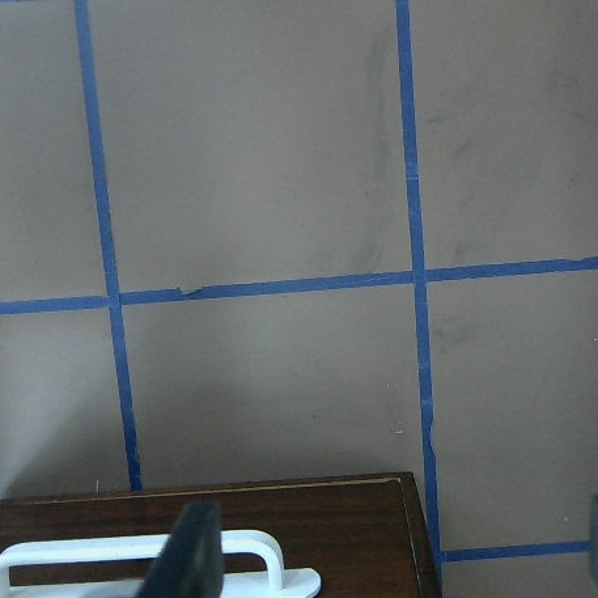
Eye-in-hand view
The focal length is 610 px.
The gripper is lined up with the handle near (x=241, y=541) once it moves 76 millimetres to the left and 96 millimetres down.
Along the gripper's pointing direction, the handle near (x=241, y=541) lies ahead of the fingertips by 167 millimetres.
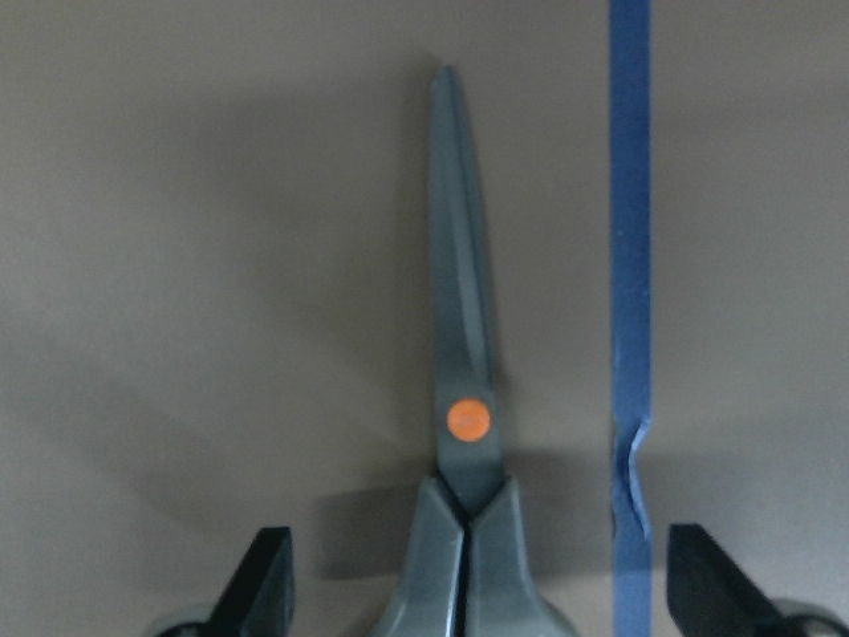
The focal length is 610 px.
The gripper is lined up with the scissors near (x=467, y=584) once it moves 3 millimetres to the left and 4 millimetres down.
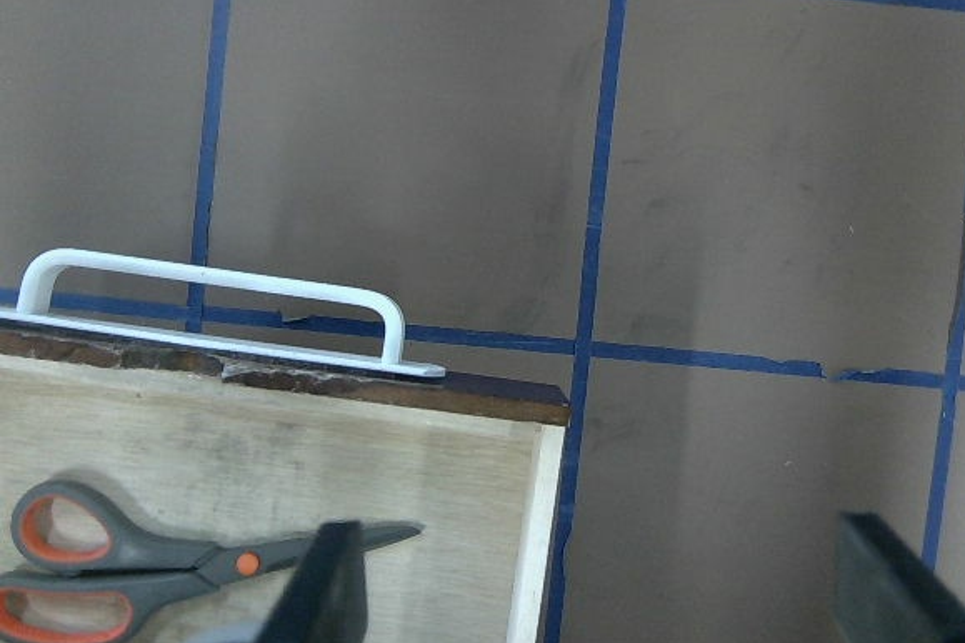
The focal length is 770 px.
The gripper is lined up with the scissors once it moves 208 millimetres to the left and 112 millimetres down.
